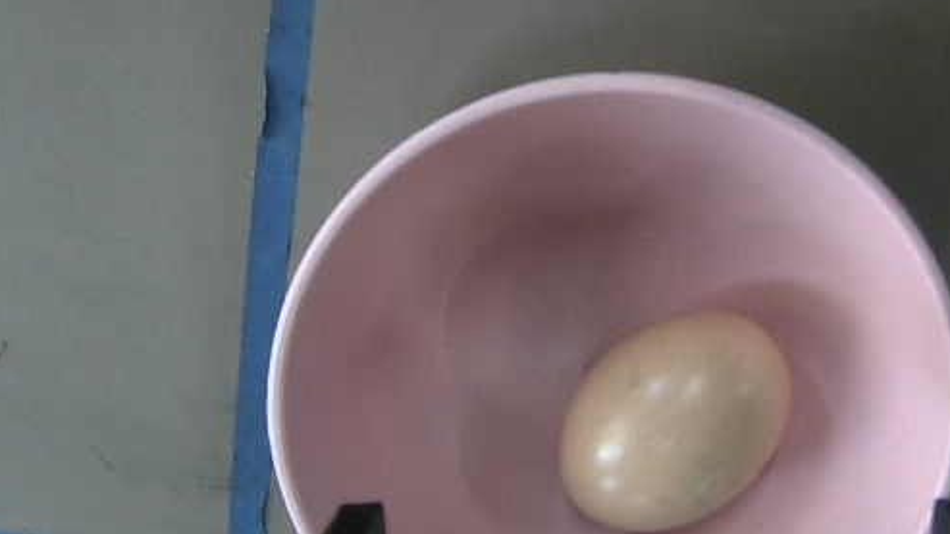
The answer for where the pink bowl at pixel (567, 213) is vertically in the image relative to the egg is up.
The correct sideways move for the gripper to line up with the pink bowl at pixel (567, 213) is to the left.
